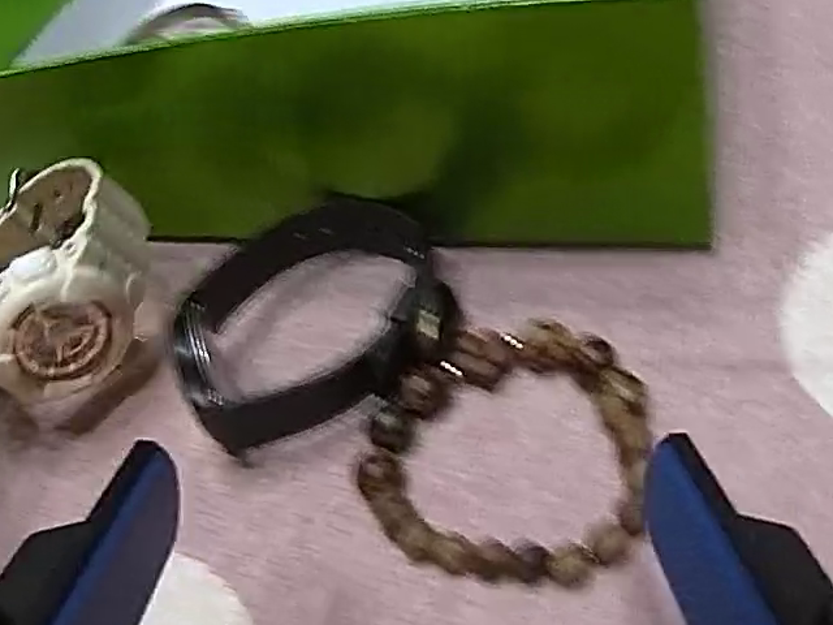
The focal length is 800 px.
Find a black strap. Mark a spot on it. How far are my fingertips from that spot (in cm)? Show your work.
Where the fingertips would meet: pixel (420, 463), depth ≈ 12.9 cm
Black strap: pixel (421, 320), depth ≈ 18.1 cm
Ahead = object depth - fingertip depth = 18.1 - 12.9 = 5.2 cm
Right of the fingertips ≈ 0.1 cm
Down from the fingertips ≈ -1.9 cm
Distance = √(ahead² + right² + down²) = √(5.2² + 0.1² + (-1.9)²) = 5.5 cm
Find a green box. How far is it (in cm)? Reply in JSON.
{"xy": [543, 110], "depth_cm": 17.0}
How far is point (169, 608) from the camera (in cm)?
16.4
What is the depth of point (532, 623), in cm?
14.2
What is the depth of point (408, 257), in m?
0.211
